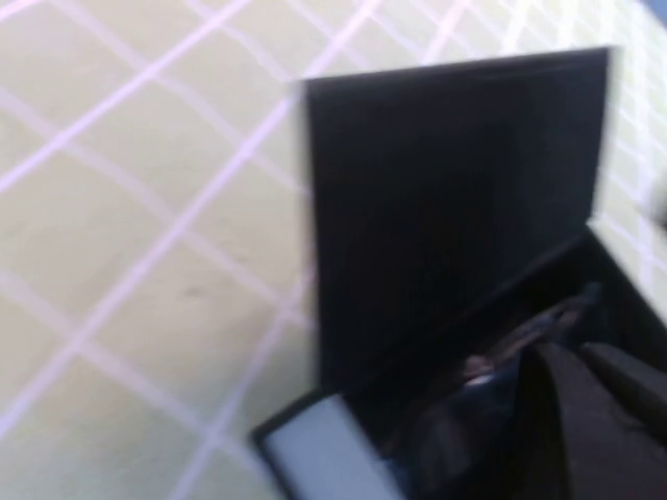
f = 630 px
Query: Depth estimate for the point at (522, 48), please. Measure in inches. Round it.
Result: Approximately 15 inches.
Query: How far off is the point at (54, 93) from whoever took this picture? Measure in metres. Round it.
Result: Approximately 0.18 metres.
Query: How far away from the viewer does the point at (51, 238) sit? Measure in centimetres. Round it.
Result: Approximately 16 centimetres.
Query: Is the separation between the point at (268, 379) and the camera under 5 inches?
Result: No.
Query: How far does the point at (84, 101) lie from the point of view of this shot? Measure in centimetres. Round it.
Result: Approximately 19 centimetres.
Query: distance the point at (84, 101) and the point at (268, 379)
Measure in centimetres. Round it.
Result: Approximately 10 centimetres.
